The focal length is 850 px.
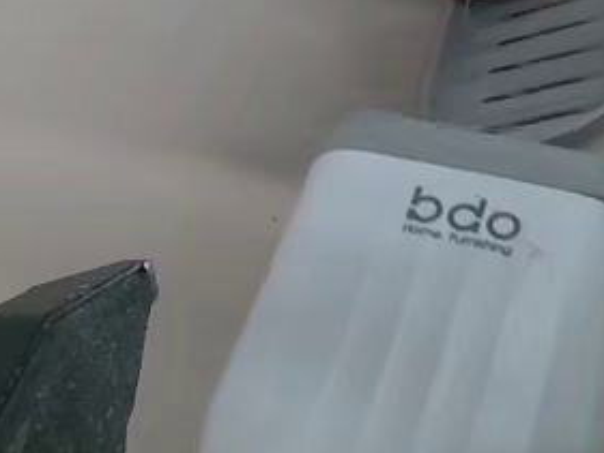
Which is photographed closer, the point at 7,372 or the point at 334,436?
the point at 7,372

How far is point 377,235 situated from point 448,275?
14mm

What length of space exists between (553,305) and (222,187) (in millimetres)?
94

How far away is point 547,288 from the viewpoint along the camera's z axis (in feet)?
0.417

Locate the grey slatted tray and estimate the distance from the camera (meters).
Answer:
[555,59], 0.205 meters

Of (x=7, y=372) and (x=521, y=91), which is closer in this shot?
(x=7, y=372)

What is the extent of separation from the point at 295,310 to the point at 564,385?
43 millimetres

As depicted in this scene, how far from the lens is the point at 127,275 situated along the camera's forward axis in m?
0.095

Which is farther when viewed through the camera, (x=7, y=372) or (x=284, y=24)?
(x=284, y=24)

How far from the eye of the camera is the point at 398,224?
138mm

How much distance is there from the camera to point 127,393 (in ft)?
0.310

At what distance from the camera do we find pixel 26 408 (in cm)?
7.0

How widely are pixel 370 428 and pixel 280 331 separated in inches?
0.87

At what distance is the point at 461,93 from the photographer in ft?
0.666

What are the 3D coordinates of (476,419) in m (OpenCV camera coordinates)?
(0.025, 0.027, 0.116)

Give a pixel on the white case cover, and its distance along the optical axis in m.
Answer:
(424, 404), 0.119 m

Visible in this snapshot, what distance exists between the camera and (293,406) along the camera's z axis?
12.3cm

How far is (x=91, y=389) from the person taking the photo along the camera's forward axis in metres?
0.083

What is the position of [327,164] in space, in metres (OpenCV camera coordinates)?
(0.005, -0.011, 0.151)
